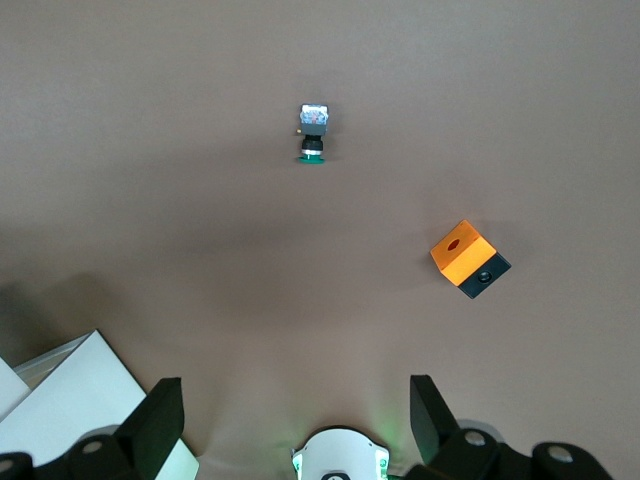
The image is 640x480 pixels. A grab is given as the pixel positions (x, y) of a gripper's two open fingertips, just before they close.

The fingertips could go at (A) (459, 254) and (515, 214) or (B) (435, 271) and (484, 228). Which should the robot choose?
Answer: B

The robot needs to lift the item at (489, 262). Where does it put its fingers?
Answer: [[444, 279], [499, 244]]

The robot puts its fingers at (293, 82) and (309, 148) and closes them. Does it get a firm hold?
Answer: No

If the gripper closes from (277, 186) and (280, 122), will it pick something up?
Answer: No

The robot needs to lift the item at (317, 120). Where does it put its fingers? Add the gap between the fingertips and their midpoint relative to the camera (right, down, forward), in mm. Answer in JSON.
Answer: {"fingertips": [[293, 132], [334, 134]], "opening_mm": 56, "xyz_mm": [-12, -149, 536]}

